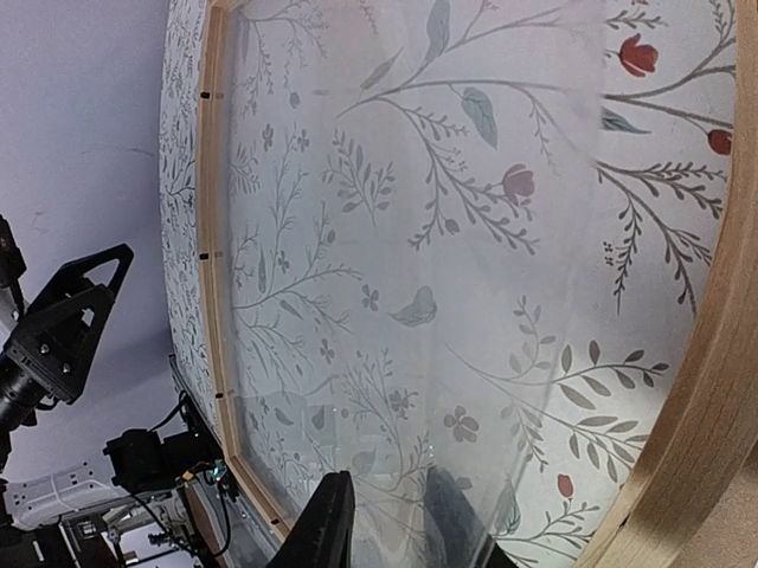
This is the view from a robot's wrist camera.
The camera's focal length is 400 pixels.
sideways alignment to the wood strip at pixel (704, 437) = 0.066 meters right
